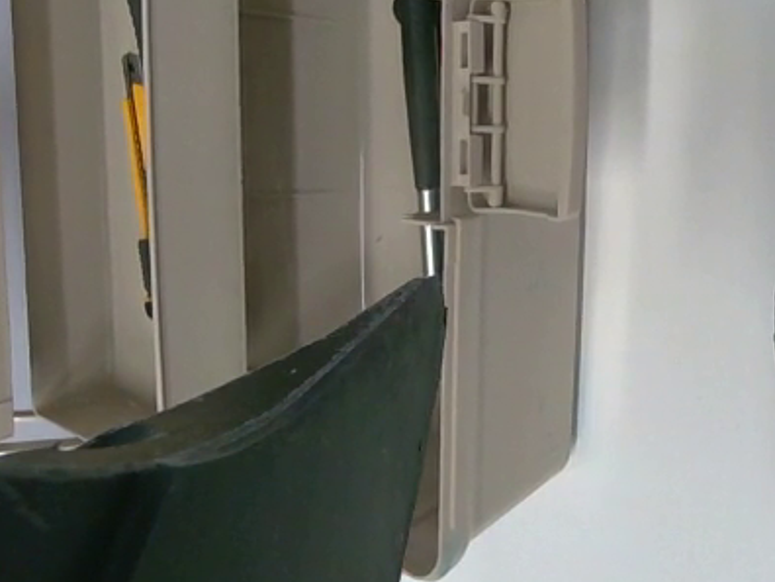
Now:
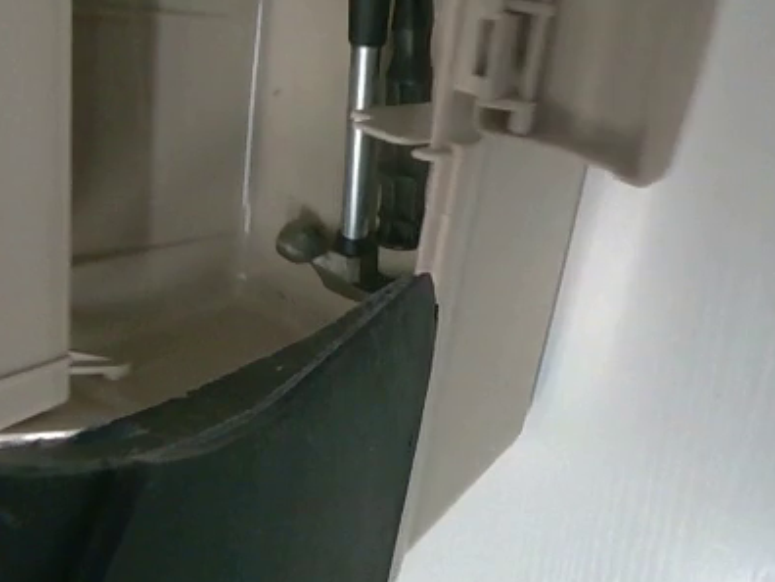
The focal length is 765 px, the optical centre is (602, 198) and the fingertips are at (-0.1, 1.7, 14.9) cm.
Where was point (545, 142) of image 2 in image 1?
[512, 209]
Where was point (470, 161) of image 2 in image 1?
[470, 229]
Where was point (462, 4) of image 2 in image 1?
[448, 134]
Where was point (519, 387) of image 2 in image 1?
[559, 416]
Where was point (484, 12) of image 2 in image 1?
[460, 136]
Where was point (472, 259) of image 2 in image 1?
[488, 299]
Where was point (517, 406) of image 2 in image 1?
[562, 434]
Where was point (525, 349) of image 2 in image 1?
[556, 383]
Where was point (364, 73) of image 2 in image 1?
[428, 209]
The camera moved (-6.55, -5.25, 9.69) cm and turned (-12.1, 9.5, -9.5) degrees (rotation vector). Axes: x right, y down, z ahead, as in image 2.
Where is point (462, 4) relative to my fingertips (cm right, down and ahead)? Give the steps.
Match in image 1: (448, 134)
Lens distortion: small
Without the rotation = (448, 134) rotated by (12.1, -9.5, 9.5) degrees = (328, -80)
Disparity in x = 328 − 462 = -134 px
Pixels from centre = 328 − 602 = -274 px
Depth = (focal length × move right − pixels from centre × move ahead) ÷ disparity = (765 × (-6.55) − (-274) × 9.69) ÷ (-134) = (-5010.75 − (-2655.06)) ÷ (-134) = -2355.69 ÷ (-134) = 17.6 cm
Right of the camera = (x − centre x) × depth ÷ focal length = (462 − 602) × 17.6 ÷ 765 = -3.2 cm
Down from the camera = (y − centre y) × depth ÷ focal length = (4 − 198) × 17.6 ÷ 765 = -4.5 cm
Offset = (right, down, depth) − fingertips = (-3.2, -4.5, 17.6) − (-0.1, 1.7, 14.9) = (-3.1, -6.2, 2.7) cm
If I closed now, would that point be between the fingertips? no
